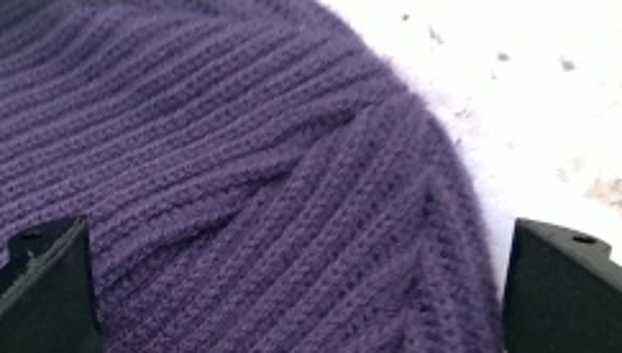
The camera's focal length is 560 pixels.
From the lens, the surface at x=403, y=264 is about 8.9 cm away.
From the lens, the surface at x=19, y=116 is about 12.0 cm away.
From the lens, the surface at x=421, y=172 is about 10.5 cm away.
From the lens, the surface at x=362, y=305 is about 8.4 cm away.
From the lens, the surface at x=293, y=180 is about 10.2 cm away.
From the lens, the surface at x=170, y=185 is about 9.6 cm away.
